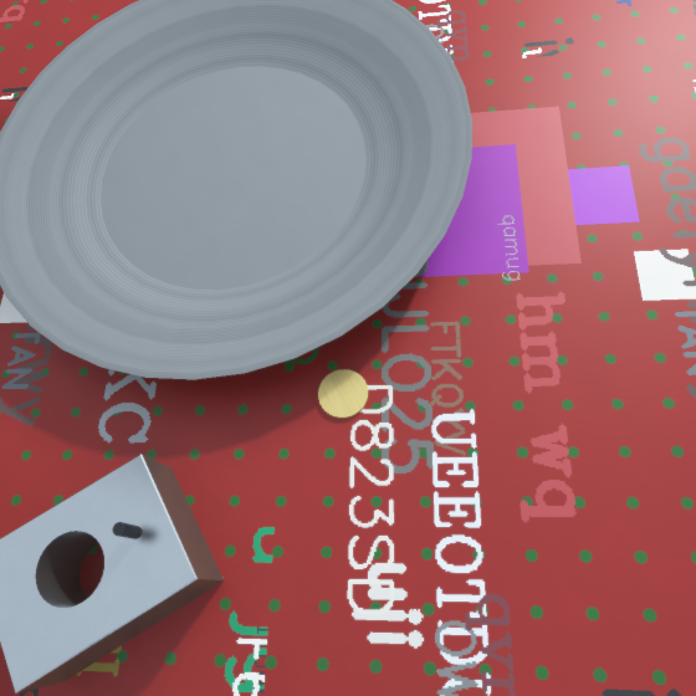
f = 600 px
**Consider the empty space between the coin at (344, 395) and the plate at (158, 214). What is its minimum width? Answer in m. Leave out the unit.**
0.02

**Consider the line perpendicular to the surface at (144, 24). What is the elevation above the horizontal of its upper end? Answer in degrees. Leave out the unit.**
66

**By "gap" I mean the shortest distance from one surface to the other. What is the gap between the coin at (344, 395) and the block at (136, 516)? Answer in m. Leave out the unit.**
0.07

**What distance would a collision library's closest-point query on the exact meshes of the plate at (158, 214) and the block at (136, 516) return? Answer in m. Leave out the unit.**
0.04

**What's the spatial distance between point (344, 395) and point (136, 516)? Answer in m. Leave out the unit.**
0.10

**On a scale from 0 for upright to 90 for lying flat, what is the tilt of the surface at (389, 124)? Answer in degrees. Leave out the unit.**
73

